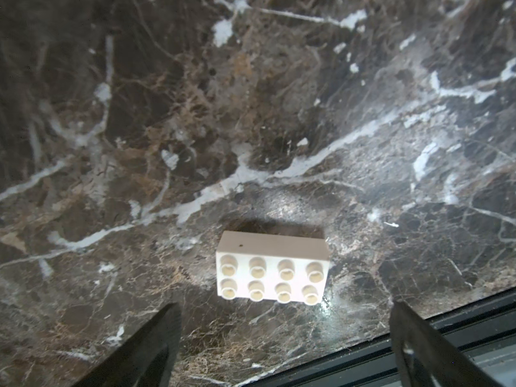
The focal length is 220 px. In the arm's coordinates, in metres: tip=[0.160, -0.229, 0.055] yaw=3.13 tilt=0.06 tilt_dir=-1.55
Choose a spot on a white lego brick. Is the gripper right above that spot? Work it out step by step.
White lego brick: pixel (267, 266)
Going straight down, the gripper lands at: (285, 269)
Error right in the image ~ -0.011 m
Error up in the image ~ 0.001 m
Image right, in the arm's axes = (cos(yaw), sin(yaw)) = (cos(3.13), sin(3.13)) = (-1.000, 0.012)
Image up, in the arm's axes = (-sin(yaw), cos(yaw)) = (-0.012, -1.000)
Move = error right * image right + error up * image up = -0.011 * (-1.000, 0.012) + 0.001 * (-0.012, -1.000) = (0.011, -0.001) m
Goal = tip + move = (0.160, -0.229) + (0.011, -0.001) = (0.171, -0.230) m
Distance to move = sqrt(0.011**2 + (-0.001)**2) = 0.011 m
Lined up (within 0.02 m)? 0.011 < 0.02, so yes
